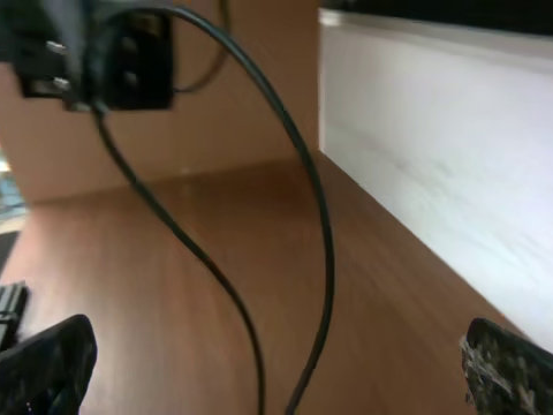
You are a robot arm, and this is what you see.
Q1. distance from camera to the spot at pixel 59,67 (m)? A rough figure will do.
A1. 0.23 m.

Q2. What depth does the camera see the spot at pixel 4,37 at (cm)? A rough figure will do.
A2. I'd estimate 23 cm.

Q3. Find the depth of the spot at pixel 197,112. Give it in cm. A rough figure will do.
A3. Approximately 100 cm.

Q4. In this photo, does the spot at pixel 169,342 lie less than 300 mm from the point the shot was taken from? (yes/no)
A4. No.

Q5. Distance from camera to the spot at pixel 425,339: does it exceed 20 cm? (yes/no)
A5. Yes.

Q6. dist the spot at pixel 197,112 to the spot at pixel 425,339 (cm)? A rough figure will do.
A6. Roughly 76 cm in a straight line.

